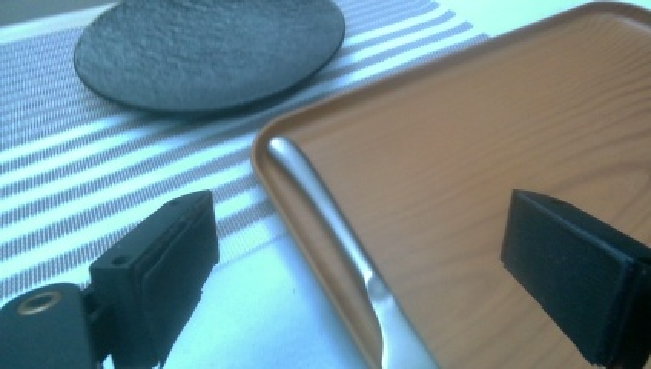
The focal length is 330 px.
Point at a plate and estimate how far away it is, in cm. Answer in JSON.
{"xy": [208, 46], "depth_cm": 27.3}
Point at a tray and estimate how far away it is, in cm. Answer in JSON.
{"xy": [459, 139], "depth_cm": 21.7}
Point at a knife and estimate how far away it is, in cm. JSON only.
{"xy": [323, 208], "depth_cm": 18.1}
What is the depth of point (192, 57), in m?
0.264
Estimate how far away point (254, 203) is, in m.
0.190
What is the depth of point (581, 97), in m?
0.245
